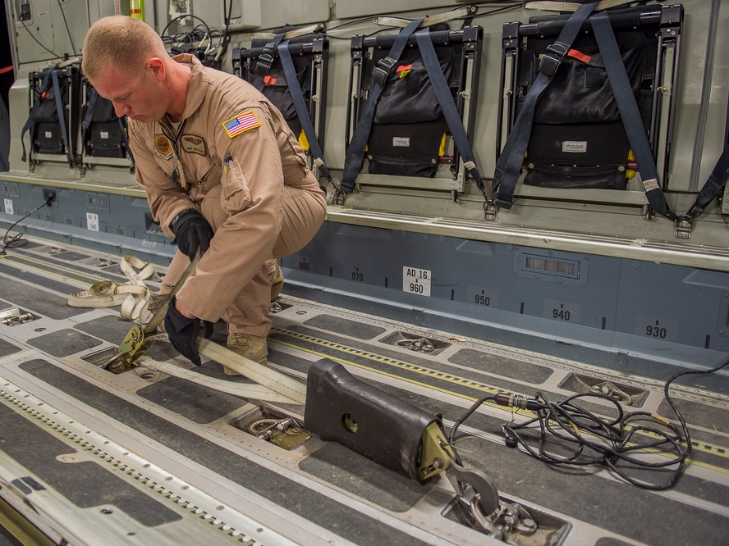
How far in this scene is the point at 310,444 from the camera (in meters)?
2.40

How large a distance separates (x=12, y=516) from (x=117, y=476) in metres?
0.34

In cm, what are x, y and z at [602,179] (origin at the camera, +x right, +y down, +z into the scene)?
(137, -54, 343)

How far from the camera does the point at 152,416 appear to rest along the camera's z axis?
102 inches

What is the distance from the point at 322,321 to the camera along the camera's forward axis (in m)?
3.86

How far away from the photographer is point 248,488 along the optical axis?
2089mm

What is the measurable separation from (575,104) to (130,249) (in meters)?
4.06

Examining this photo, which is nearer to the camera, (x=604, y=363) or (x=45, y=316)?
(x=604, y=363)

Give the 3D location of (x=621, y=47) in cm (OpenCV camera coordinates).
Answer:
(142, -125, 330)

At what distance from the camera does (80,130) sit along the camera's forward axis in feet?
21.8

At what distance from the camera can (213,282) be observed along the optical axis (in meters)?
2.53

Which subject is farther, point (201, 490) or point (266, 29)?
point (266, 29)

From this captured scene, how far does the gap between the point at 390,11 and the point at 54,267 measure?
3567 millimetres

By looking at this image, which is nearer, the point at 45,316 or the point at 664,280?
the point at 664,280

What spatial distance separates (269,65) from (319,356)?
8.41 feet

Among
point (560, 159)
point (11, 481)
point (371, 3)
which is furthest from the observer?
point (371, 3)

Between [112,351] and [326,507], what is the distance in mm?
1911

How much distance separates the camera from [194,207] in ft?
10.3

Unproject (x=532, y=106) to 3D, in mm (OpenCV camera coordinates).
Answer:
(985, -976, 3489)

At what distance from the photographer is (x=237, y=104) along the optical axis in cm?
272

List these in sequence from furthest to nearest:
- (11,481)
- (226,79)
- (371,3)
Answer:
(371,3)
(226,79)
(11,481)

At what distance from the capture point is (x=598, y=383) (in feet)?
9.89

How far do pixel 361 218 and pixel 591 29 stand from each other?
1747mm
